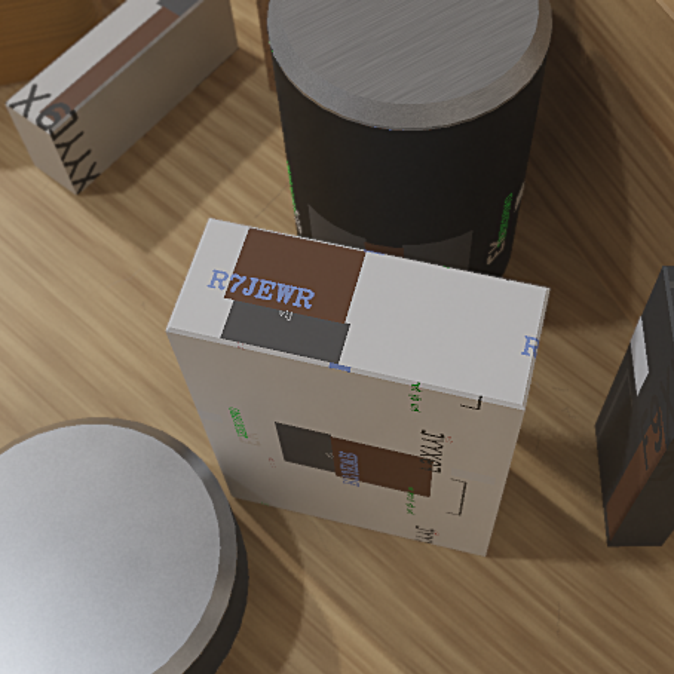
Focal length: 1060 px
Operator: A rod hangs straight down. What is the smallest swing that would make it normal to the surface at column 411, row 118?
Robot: 45°
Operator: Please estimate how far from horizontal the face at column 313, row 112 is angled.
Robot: 90°
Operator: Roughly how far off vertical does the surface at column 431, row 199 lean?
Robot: 0°
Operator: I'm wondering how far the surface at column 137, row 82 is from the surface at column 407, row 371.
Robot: 197 millimetres
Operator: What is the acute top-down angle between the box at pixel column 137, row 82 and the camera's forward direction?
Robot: 44°
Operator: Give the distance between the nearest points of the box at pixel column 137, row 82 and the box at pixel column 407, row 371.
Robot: 109 millimetres
